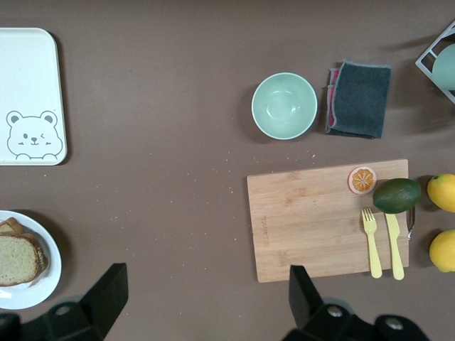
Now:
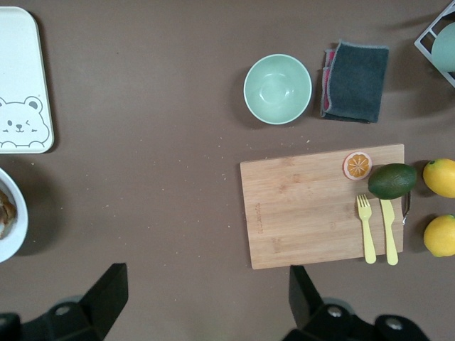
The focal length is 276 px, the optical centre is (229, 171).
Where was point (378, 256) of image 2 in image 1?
[384, 271]
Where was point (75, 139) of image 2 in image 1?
[87, 152]
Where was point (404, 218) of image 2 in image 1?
[410, 232]
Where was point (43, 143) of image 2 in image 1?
[56, 156]
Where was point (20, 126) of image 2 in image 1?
[35, 139]
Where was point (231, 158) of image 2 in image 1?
[238, 172]
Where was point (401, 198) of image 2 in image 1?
[406, 212]
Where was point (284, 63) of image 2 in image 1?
[290, 81]
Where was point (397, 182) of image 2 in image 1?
[401, 197]
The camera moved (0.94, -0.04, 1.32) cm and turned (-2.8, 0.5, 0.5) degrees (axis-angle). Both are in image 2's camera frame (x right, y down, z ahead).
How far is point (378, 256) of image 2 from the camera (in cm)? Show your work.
Same point in image 1: (384, 271)
Lens distortion: small
Without the rotation = (384, 271) rotated by (2.8, -0.5, -0.5) degrees = (379, 254)
Shift in y = 254 - 256 = -2 px, too small to triangulate
Depth ≈ 60.4 cm
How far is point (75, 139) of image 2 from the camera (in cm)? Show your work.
Same point in image 1: (87, 152)
Lens distortion: small
Without the rotation = (87, 152) rotated by (2.8, -0.5, -0.5) degrees = (83, 140)
Shift in x = 83 - 75 = 8 px, too small to triangulate
Depth ≈ 55.9 cm
